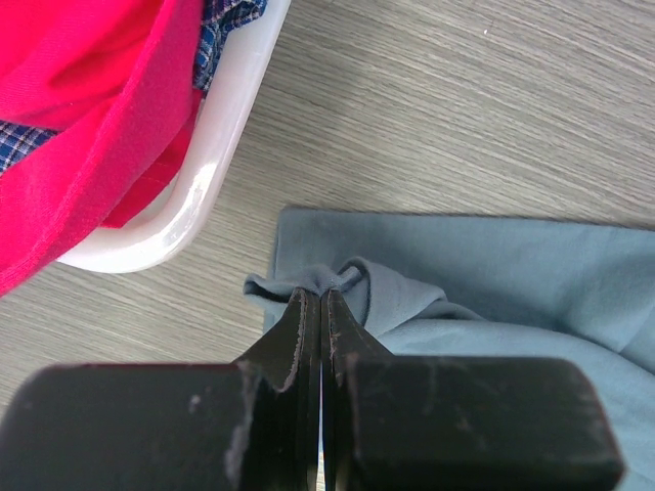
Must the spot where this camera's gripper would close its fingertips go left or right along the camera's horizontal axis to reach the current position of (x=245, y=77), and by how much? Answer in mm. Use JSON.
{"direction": "left", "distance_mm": 22}

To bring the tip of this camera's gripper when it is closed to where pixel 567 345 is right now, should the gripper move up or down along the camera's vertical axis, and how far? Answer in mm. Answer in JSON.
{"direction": "down", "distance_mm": 40}

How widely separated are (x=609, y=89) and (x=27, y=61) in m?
0.263

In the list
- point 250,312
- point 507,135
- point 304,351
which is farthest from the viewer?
point 250,312

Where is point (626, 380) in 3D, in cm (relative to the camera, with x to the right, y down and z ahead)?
(18.2, 8.1, 24.2)

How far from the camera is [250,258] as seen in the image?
0.242m

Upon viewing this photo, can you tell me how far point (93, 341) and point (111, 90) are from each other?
0.663 ft

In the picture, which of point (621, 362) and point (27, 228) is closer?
point (27, 228)

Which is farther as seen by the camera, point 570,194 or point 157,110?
point 570,194

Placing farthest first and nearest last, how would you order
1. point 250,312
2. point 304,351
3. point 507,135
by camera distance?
point 250,312, point 507,135, point 304,351

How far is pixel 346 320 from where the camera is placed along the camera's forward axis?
0.108 meters

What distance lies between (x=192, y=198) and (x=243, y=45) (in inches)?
1.94

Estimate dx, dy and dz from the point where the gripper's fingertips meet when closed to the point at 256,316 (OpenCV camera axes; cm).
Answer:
(-4.2, 2.5, 10.2)

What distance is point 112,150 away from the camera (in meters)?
0.093

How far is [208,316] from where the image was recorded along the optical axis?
251 millimetres

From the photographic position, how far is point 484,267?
0.241 meters

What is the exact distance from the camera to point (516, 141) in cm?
22.6

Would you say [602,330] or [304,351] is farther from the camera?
[602,330]

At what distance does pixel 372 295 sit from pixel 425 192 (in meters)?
0.069

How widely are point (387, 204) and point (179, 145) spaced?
0.429 feet

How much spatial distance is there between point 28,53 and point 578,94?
0.248m

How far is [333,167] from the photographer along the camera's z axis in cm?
22.9

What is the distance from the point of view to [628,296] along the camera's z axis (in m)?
0.236

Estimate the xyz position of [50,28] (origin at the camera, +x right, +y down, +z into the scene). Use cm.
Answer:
(-6.6, -5.2, 9.5)

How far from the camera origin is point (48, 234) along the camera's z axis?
91 mm

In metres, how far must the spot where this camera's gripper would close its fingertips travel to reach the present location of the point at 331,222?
0.093

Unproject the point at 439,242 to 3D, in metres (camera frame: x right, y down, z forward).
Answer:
(0.066, -0.003, 0.239)
